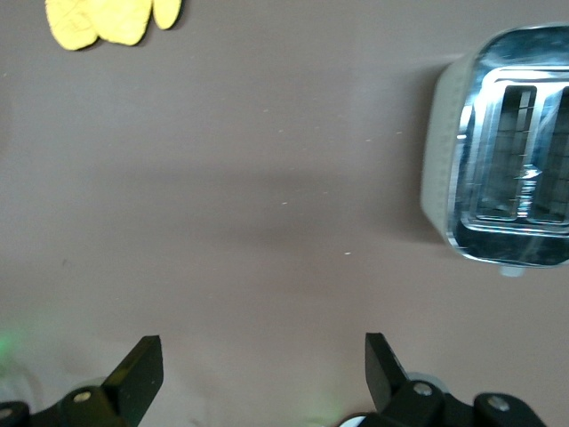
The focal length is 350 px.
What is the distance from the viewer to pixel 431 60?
506 mm

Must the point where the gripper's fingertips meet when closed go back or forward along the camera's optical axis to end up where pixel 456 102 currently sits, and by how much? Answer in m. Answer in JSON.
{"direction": "forward", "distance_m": 0.218}

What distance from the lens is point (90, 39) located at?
0.584 metres

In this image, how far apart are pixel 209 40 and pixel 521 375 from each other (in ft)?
2.556

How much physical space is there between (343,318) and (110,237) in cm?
48.3

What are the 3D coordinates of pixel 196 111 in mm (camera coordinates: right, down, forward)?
(-155, -178, 591)

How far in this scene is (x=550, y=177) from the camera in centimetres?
36.3

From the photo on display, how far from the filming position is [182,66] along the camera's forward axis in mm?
578

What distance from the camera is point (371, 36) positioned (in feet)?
1.685

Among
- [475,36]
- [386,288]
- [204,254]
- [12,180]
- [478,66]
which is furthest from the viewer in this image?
[12,180]

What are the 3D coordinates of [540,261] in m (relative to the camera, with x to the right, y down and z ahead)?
(0.279, 0.051, 0.375)

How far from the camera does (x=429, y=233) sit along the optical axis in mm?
566

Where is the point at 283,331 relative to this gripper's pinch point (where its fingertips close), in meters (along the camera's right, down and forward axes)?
(0.004, 0.164, 0.497)

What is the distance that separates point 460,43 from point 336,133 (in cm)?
21.8

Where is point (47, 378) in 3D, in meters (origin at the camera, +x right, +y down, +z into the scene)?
(-0.574, 0.393, 0.818)

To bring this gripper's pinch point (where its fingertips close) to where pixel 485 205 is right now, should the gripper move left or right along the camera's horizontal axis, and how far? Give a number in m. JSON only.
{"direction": "right", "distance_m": 0.233}

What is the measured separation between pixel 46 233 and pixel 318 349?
0.608 metres

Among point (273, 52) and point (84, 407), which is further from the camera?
point (273, 52)

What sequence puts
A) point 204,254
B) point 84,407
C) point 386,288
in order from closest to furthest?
point 84,407 < point 386,288 < point 204,254

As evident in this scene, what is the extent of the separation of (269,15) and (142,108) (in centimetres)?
27.1

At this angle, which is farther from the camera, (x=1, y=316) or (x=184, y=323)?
(x=1, y=316)

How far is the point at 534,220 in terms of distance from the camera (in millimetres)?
368

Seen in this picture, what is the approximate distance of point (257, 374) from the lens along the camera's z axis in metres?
0.696

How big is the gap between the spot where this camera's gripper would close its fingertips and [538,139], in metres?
0.354

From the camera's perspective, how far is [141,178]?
0.640 m

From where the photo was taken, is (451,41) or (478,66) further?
(451,41)

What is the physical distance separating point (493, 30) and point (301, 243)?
1.411ft
